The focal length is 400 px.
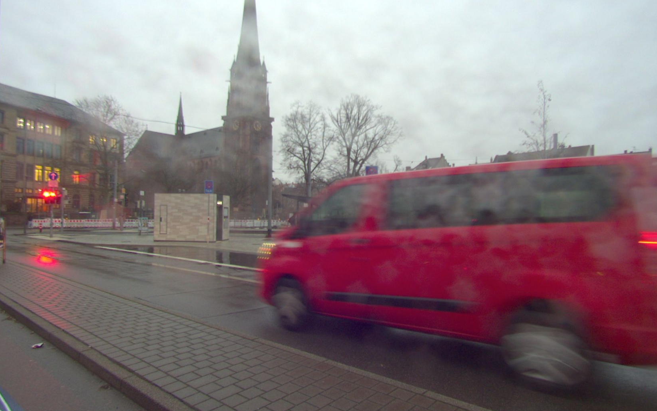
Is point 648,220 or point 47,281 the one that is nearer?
point 648,220

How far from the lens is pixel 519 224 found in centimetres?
356

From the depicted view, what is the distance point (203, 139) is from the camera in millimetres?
19431

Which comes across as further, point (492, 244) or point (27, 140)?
point (27, 140)

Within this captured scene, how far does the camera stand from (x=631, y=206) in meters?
3.12

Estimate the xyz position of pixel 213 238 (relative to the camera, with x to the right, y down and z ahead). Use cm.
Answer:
(-671, 186, 2306)

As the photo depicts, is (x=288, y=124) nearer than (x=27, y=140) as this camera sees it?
Yes

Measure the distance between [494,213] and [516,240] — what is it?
32cm

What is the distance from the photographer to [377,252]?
431cm

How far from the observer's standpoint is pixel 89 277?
9.34m

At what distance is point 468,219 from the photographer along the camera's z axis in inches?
150

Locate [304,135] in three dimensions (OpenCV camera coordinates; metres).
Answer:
(-4.29, -11.81, 69.64)

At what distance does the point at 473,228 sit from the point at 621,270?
1137 millimetres

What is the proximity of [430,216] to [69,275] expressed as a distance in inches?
375

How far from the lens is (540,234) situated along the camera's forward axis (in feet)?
11.2

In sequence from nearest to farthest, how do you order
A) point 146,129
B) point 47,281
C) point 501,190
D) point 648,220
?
point 648,220 → point 501,190 → point 47,281 → point 146,129

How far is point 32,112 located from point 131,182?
25.3m

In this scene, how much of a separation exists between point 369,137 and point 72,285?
60.8m

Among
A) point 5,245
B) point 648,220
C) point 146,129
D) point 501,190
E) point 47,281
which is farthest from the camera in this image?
point 146,129

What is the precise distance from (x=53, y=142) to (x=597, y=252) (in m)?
91.0

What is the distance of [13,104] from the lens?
69.4m

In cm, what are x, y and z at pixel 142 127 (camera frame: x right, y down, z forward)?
(-3154, -1280, 6697)

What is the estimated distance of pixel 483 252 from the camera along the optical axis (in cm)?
367
